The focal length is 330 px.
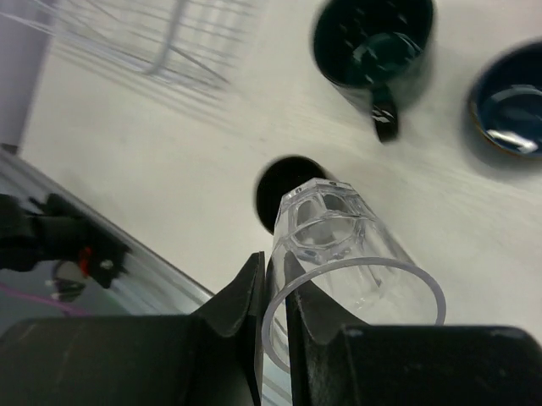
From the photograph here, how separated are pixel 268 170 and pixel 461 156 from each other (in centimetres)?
16.6

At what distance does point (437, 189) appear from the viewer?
0.290m

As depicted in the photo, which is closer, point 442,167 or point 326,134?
point 442,167

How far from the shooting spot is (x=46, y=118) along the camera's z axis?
0.572 m

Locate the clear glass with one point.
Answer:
(339, 254)

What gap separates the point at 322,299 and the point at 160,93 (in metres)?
0.437

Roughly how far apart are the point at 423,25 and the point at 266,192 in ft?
0.584

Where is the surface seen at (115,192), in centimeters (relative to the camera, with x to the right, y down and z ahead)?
(-23.6, -2.3, 48.2)

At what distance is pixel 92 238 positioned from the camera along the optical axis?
48.3 centimetres

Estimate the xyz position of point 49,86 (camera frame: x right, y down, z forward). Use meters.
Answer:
(-0.396, -0.211, 0.570)

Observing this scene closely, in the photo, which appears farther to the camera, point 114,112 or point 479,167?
point 114,112

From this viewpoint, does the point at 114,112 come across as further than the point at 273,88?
Yes

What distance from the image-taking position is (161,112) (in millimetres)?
445

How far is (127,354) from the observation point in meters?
0.031

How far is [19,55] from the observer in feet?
1.917

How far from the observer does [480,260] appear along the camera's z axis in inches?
10.77

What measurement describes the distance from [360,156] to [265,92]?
0.436 ft

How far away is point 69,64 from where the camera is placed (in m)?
0.546
